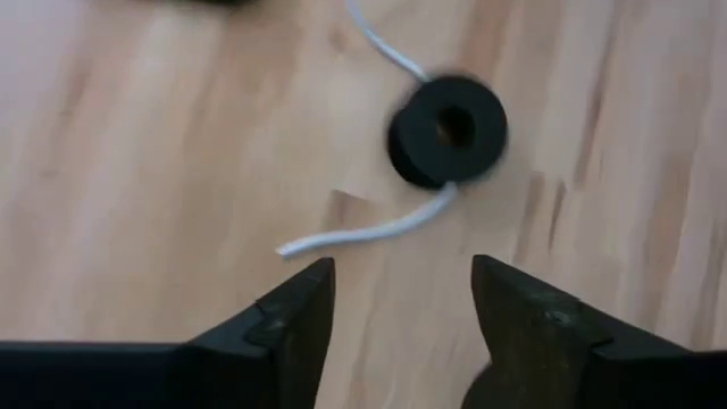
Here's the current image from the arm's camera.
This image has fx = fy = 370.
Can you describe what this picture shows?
A black gripper's two jaws are held above a light wooden surface where a small round black piece with a hole in it sits with white cord extending from two sides.
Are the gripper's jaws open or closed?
open
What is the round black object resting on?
a wooden surface
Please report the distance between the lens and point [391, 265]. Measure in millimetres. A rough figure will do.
Around 235mm.
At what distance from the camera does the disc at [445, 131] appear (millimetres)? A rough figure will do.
It's about 218mm away.
